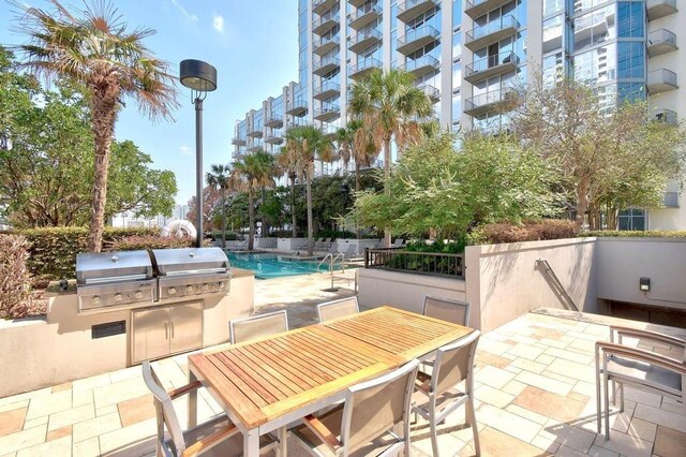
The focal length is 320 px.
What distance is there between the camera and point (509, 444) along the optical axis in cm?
255

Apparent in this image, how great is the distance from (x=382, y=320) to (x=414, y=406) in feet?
2.80

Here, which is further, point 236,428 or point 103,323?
point 103,323

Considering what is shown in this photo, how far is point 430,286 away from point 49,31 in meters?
6.95

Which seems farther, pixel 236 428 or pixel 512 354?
pixel 512 354

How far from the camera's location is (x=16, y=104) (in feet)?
27.6

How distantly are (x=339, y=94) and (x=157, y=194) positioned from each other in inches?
764

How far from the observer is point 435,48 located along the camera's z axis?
69.2ft

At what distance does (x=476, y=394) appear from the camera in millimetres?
3299

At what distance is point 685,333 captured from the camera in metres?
5.15

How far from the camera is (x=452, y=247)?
6.38 metres

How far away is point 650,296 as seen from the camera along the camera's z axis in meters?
8.56

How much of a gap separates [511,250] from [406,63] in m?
20.6

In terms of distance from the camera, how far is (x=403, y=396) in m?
1.89

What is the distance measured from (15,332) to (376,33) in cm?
2705

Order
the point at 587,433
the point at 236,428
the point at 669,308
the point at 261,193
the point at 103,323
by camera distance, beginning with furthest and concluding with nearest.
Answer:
the point at 261,193 > the point at 669,308 > the point at 103,323 > the point at 587,433 > the point at 236,428

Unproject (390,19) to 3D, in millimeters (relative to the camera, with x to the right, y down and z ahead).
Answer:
(3509, -15338, 23312)

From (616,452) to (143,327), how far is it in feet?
15.9

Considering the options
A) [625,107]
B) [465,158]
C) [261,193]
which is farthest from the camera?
[261,193]

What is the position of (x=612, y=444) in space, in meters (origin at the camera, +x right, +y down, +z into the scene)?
(2.13, 1.71, 2.51)

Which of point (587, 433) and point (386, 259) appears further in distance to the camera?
point (386, 259)

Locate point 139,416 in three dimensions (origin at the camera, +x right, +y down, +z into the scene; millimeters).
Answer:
(-1879, 1740, 2932)

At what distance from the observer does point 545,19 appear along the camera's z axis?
16.7 meters
